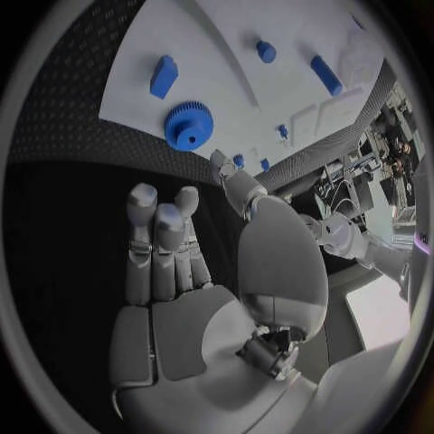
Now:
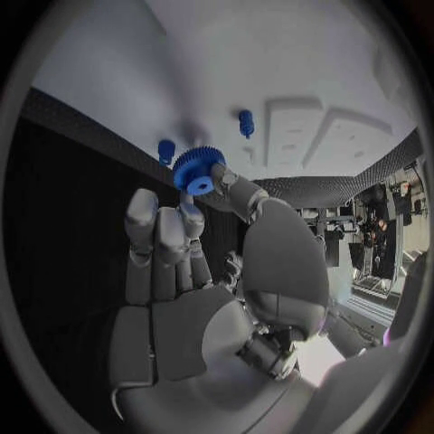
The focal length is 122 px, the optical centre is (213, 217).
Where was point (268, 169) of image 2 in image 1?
[294, 147]
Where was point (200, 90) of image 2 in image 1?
[262, 124]
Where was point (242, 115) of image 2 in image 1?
[281, 128]
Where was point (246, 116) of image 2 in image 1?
[283, 128]
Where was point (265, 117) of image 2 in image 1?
[291, 124]
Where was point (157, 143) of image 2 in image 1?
[232, 157]
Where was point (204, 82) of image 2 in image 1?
[265, 120]
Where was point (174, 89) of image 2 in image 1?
[251, 126]
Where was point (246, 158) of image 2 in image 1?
[281, 147]
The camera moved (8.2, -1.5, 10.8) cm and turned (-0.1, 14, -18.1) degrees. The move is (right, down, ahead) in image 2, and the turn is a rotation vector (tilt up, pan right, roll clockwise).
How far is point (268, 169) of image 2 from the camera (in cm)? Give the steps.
In image 1: (294, 147)
Lens distortion: too large to triangulate
Depth by eye ~ 19.9 cm
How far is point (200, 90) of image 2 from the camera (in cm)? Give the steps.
In image 1: (262, 124)
Lens distortion: too large to triangulate
Depth by eye ~ 7.7 cm
